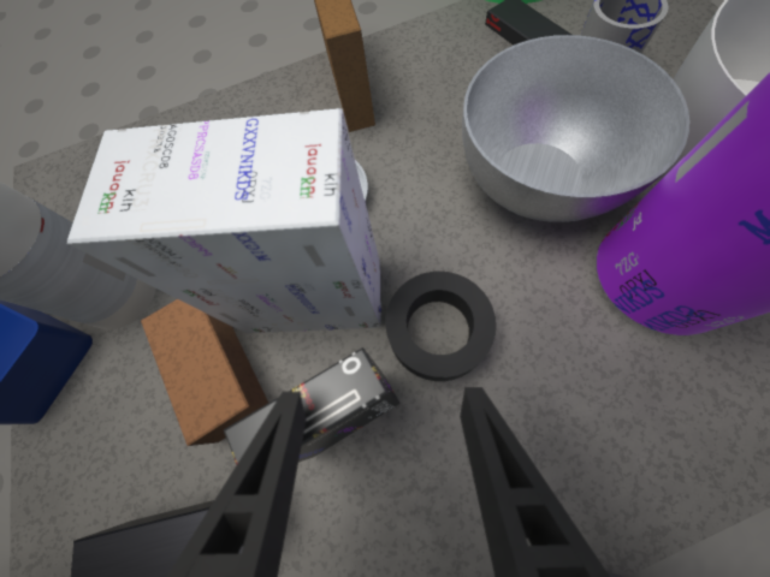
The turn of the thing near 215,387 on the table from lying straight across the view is 57°.
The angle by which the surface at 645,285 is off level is 90°.
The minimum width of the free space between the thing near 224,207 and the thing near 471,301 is 0.4 centimetres.
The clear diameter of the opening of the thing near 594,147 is 9.6 centimetres.
